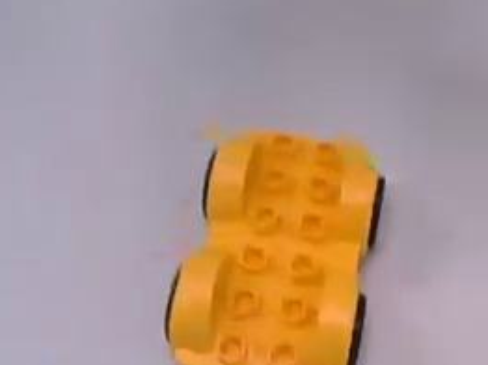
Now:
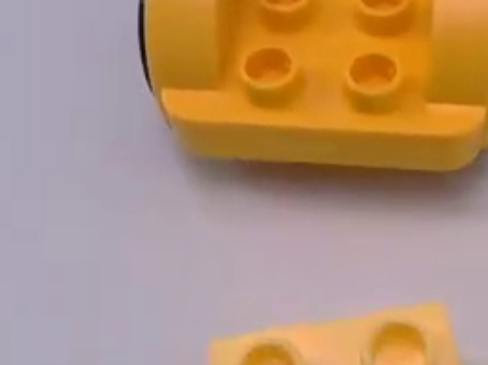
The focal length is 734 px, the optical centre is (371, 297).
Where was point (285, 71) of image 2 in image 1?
[239, 350]
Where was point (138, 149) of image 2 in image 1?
[152, 357]
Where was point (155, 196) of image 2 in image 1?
out of view
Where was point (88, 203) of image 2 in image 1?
out of view
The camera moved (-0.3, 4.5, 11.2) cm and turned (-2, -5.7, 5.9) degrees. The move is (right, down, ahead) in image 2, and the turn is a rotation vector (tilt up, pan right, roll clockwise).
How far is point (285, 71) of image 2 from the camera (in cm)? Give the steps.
Same point in image 1: (239, 350)
Lens distortion: small
Without the rotation = (239, 350) rotated by (2, 5.7, -5.9) degrees = (318, 333)
Parallax in y = 333 - 71 = 262 px
Pixels from centre = 333 - 297 = 36 px
Depth = (focal length * move down - pixels from centre * move ahead) / parallax = (734 * 4.5 - 36 * 11.2) / 262 = (3303 - 403.2) / 262 = 2899.8 / 262 = 11.1 cm
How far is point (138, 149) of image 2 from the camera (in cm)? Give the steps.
Same point in image 1: (152, 357)
Lens distortion: small
Without the rotation = (152, 357) rotated by (2, 5.7, -5.9) degrees = (236, 348)
Parallax in y = 348 - 149 = 199 px
Pixels from centre = 348 - 297 = 51 px
Depth = (focal length * move down - pixels from centre * move ahead) / parallax = (734 * 4.5 - 51 * 11.2) / 199 = (3303 - 571.2) / 199 = 2731.8 / 199 = 13.7 cm
